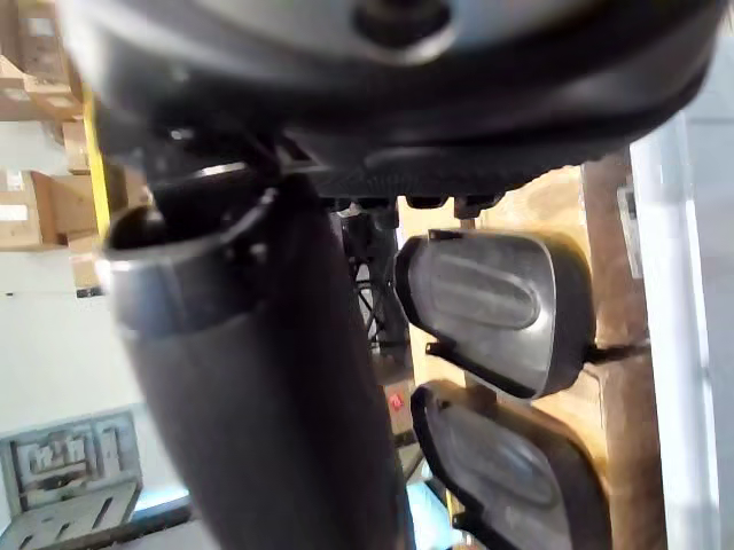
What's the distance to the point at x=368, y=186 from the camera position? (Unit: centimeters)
7.3
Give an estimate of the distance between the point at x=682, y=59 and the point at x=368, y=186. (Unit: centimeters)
5.3
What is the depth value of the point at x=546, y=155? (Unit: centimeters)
6.1
